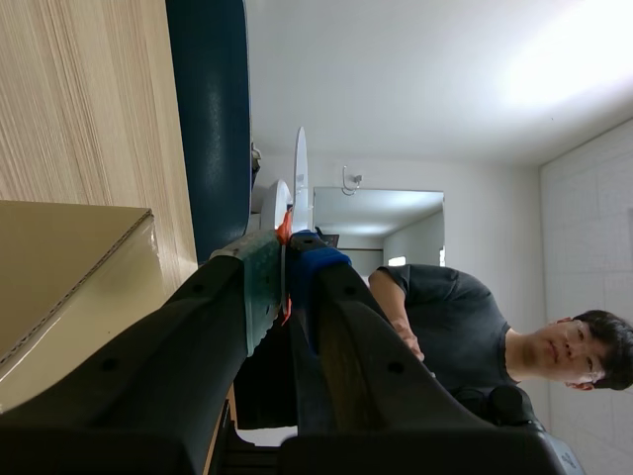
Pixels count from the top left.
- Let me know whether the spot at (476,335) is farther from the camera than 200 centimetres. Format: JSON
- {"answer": false}
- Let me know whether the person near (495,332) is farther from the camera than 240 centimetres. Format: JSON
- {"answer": false}
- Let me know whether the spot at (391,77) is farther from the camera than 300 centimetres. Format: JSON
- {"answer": false}
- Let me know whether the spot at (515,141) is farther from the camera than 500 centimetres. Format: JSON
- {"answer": false}
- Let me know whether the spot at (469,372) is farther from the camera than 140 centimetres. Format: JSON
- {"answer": false}
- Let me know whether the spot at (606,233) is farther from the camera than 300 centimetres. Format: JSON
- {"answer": false}
